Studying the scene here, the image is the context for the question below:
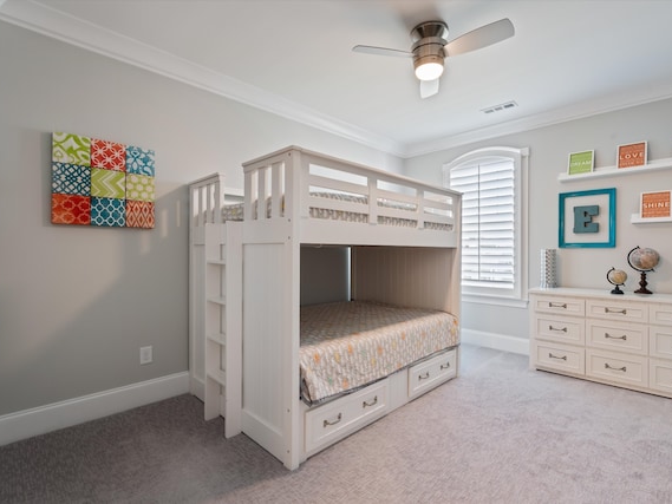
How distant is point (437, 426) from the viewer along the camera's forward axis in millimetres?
2190

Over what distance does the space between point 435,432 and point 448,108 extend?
2.94 m

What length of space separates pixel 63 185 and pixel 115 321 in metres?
0.94

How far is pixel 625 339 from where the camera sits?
2715 millimetres

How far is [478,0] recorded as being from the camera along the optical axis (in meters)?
1.95

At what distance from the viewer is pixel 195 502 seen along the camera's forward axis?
1.56 meters

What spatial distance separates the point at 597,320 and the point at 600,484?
1641 mm

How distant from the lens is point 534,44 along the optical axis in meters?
2.35

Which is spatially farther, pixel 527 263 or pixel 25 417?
pixel 527 263

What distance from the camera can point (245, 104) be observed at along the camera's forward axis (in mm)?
3150

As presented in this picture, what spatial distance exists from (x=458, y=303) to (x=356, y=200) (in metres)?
1.56

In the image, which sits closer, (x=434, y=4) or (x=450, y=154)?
(x=434, y=4)

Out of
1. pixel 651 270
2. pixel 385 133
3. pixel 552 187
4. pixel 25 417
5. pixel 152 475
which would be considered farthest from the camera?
pixel 385 133

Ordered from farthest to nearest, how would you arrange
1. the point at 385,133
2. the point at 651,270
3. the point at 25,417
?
the point at 385,133 → the point at 651,270 → the point at 25,417

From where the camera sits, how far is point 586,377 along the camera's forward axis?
2903 mm

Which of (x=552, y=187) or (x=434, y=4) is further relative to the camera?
(x=552, y=187)

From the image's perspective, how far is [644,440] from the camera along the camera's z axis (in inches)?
77.6

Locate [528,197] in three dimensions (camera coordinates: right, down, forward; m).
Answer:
(2.08, -0.58, 3.66)

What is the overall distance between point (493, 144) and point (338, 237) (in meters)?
2.90

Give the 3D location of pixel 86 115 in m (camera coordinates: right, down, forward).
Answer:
(-1.63, -0.90, 2.33)

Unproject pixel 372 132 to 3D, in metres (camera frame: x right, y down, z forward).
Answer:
(0.46, -1.47, 4.26)

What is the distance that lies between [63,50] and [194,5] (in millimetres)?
912

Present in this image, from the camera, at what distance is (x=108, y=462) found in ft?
6.13
